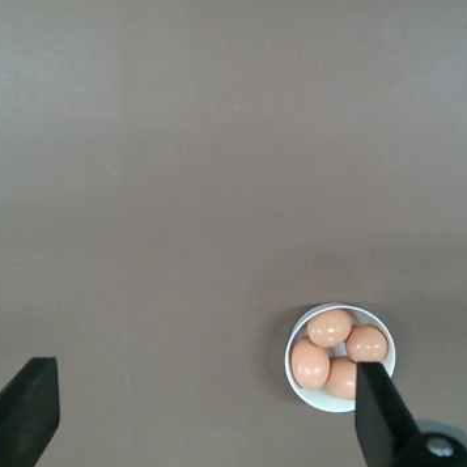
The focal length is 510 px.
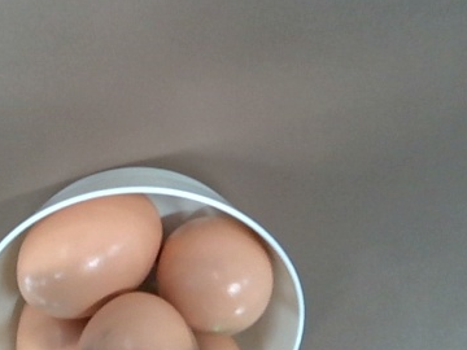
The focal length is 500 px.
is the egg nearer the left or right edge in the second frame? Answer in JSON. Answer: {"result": "left"}
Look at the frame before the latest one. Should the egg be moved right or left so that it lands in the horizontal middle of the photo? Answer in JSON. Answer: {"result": "left"}
